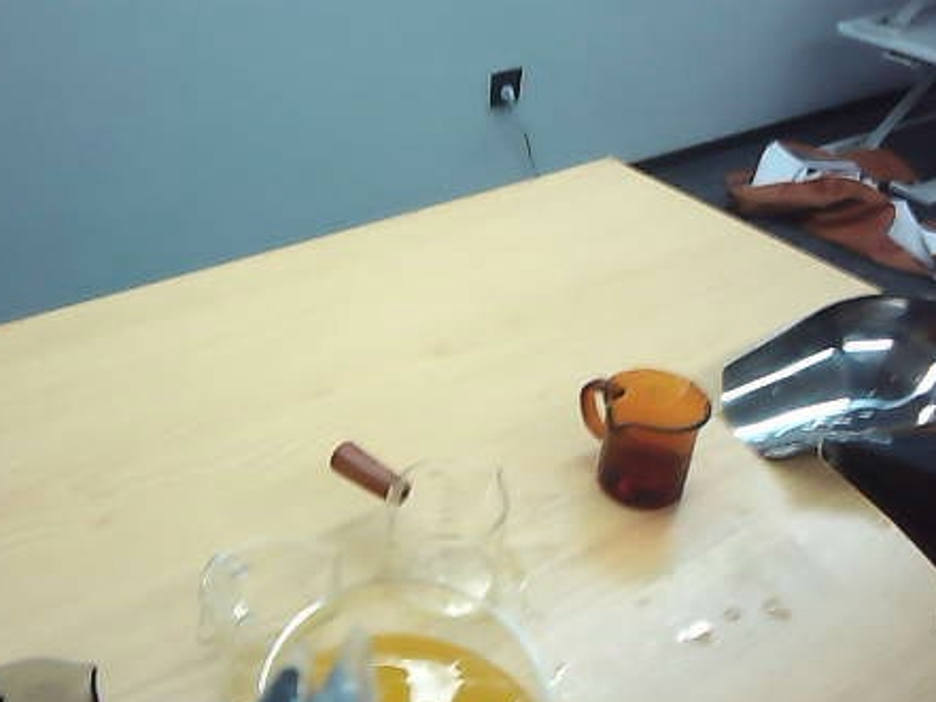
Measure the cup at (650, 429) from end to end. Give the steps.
Real size ≈ 7.7 cm
Edges: (636, 371), (669, 502)
Size in the image = √((669 - 636)² + (502 - 371)²) = 135 px
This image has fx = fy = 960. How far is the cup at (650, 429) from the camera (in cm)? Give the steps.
Depth = focal length · real size / size in the image = 960 · 7.7 / 135 = 54.8 cm
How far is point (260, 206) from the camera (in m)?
2.10
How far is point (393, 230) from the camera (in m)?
0.83
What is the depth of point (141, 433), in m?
0.60
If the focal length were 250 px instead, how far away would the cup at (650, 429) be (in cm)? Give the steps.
Depth = focal length · real size / size in the image = 250 · 7.7 / 135 = 14.3 cm
